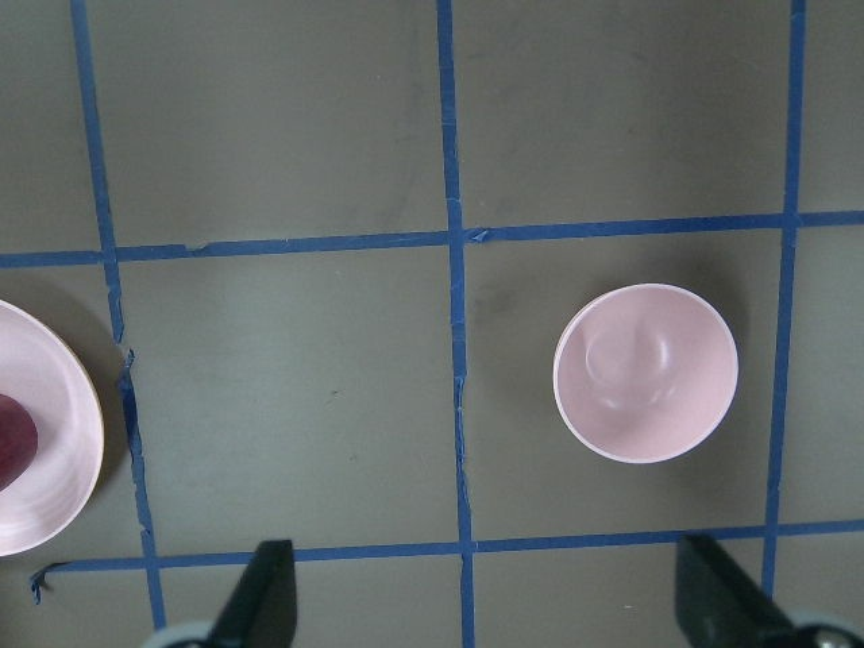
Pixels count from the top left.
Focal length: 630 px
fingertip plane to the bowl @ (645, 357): 0.29 m.
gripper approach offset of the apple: 0.27 m.
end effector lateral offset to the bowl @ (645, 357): Right 0.14 m.
